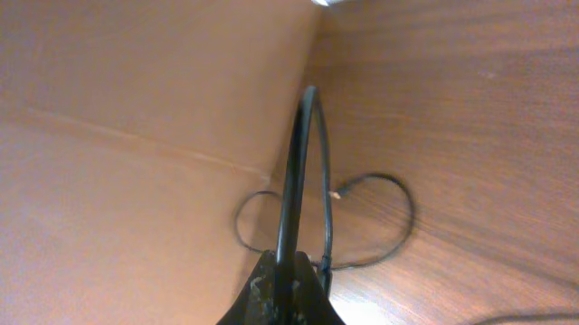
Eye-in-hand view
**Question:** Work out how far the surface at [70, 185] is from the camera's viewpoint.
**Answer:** Approx. 44.0cm

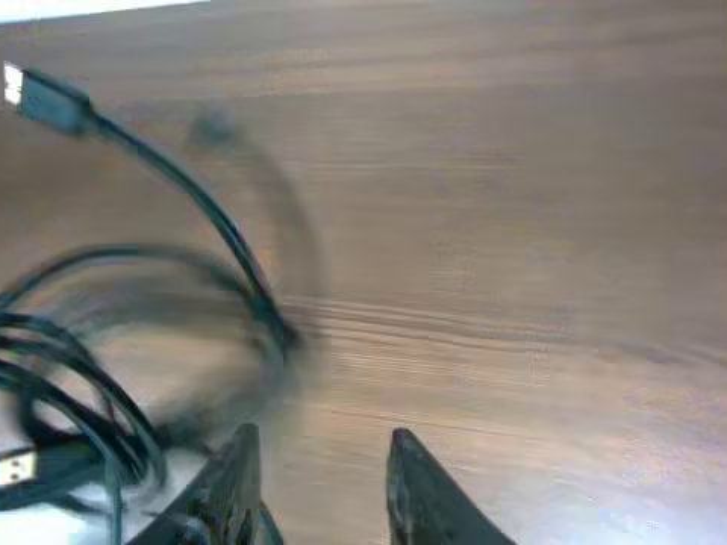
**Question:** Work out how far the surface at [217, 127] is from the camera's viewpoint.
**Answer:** Approx. 56.2cm

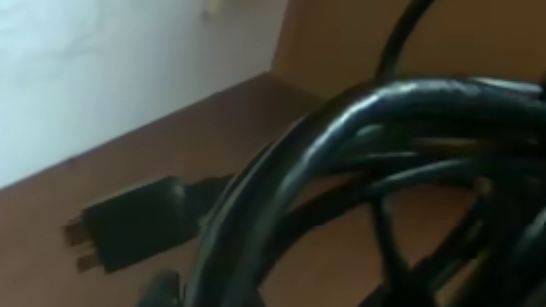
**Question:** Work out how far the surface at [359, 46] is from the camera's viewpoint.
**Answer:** Approx. 101.7cm

